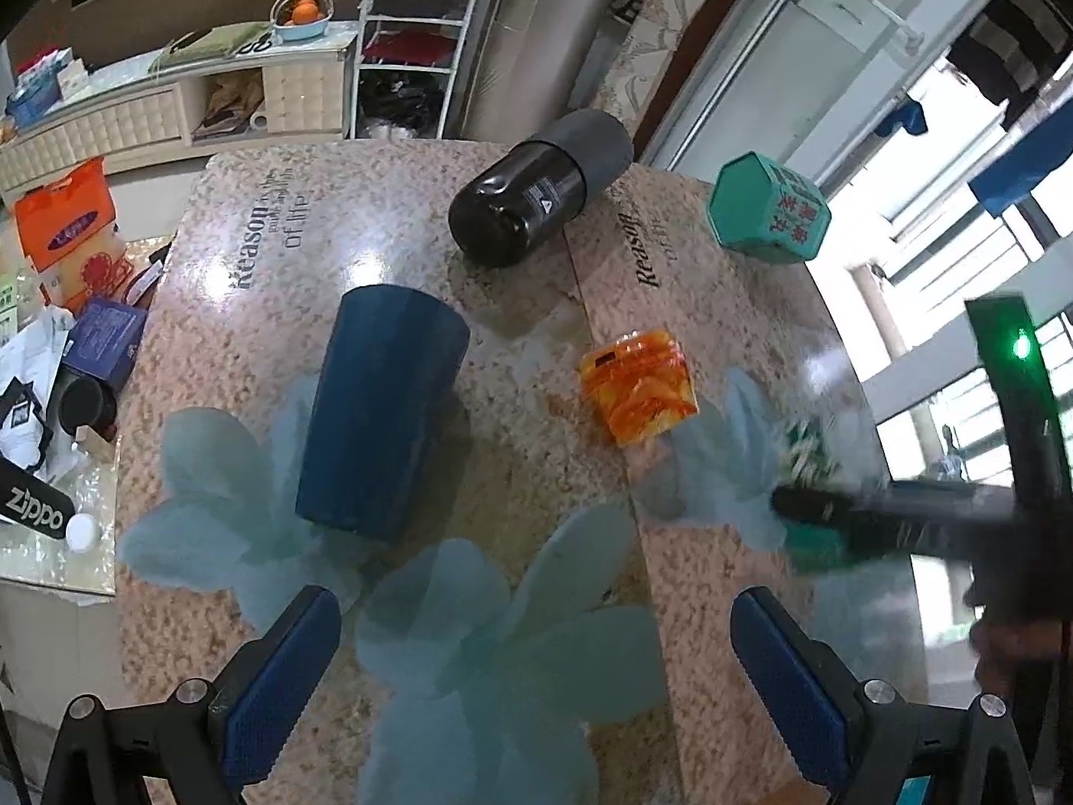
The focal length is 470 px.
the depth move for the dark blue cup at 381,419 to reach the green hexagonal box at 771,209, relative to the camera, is farther
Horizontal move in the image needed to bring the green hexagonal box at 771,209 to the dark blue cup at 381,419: left.
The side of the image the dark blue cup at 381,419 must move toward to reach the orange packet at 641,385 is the right.
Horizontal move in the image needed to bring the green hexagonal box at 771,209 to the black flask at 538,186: left.
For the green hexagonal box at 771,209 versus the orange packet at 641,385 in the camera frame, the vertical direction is up.
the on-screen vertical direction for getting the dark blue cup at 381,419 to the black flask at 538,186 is up
